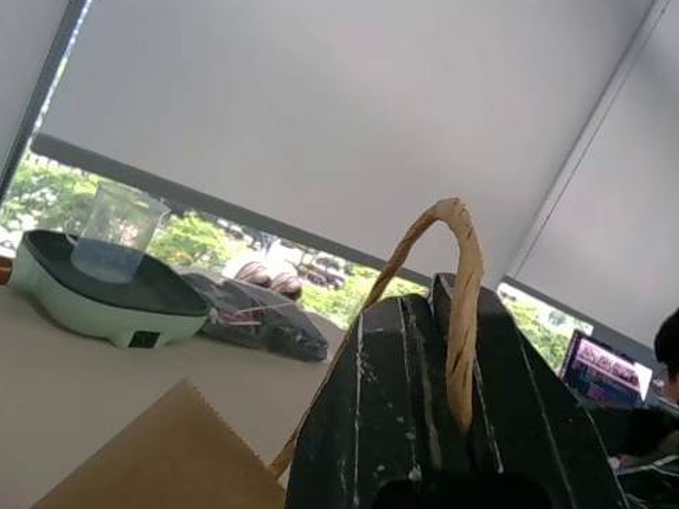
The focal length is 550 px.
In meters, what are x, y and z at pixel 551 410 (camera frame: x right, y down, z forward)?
(0.024, 0.018, 0.060)

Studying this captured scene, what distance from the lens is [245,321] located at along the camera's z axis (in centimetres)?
67.2

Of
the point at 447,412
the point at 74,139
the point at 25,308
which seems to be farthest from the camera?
the point at 74,139

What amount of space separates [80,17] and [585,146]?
1.224m

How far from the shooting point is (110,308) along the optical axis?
0.521m

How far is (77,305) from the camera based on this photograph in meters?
0.513

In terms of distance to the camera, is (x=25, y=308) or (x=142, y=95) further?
(x=142, y=95)

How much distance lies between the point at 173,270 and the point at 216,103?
12.50 inches

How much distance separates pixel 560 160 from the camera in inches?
56.94

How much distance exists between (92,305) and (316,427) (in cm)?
50.4

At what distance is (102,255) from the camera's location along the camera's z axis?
0.602 m

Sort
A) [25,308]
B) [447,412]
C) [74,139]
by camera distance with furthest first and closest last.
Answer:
[74,139], [25,308], [447,412]

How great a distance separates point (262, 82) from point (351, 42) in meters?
0.185

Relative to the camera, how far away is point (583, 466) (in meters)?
0.056

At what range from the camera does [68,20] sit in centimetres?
69.8

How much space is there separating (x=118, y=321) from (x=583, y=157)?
1.336 meters

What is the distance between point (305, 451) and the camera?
6.1 centimetres

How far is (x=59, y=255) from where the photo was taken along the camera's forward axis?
1.948ft

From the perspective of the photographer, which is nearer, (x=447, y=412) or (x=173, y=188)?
(x=447, y=412)

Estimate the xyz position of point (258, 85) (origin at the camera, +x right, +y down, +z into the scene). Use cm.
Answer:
(-13.0, -27.3, 91.0)

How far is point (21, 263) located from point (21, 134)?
0.848ft

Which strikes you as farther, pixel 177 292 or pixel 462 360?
pixel 177 292

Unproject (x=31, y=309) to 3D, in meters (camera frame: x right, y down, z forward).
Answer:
(-0.292, 0.052, 0.538)
